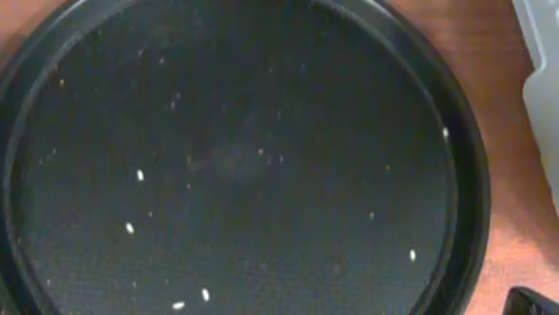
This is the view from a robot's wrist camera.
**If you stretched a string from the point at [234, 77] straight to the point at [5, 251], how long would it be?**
20.2 centimetres.

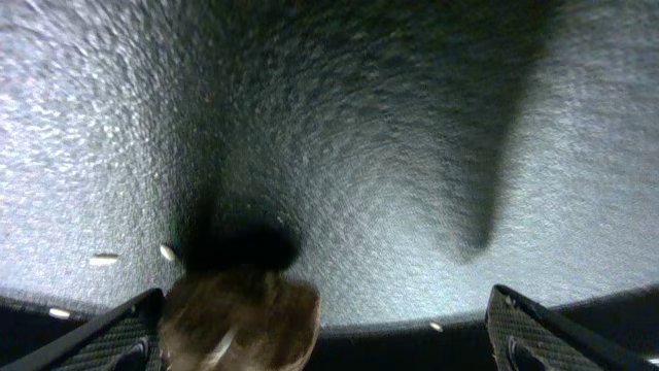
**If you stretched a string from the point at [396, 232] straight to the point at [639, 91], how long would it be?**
5.5 centimetres.

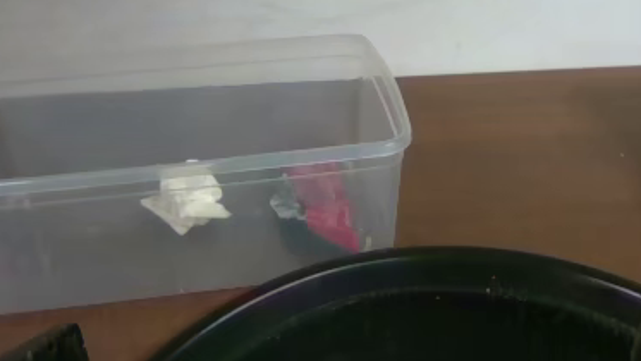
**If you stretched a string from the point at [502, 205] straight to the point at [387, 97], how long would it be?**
13.0 centimetres.

